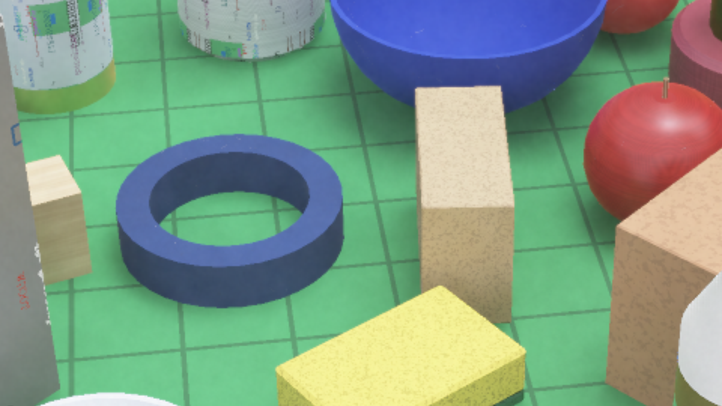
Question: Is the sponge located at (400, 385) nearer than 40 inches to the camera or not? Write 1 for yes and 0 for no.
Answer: 1

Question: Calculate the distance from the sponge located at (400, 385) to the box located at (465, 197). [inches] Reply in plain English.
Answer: A string stretched from the sponge located at (400, 385) to the box located at (465, 197) would measure 3.7 inches.

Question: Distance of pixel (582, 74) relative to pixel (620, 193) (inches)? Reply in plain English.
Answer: Pixel (620, 193) and pixel (582, 74) are 6.3 inches apart.

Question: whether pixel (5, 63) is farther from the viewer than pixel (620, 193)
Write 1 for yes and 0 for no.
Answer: 0

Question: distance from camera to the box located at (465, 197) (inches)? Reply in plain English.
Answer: The box located at (465, 197) sits 33.6 inches from the camera.

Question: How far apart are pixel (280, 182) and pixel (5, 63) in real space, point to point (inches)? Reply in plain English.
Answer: The real-world distance between pixel (280, 182) and pixel (5, 63) is approximately 9.1 inches.

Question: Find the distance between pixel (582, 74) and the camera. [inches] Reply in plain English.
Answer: Pixel (582, 74) appears at a camera distance of 41.6 inches.

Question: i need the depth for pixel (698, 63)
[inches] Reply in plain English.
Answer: The camera sees pixel (698, 63) at a depth of 39.5 inches.

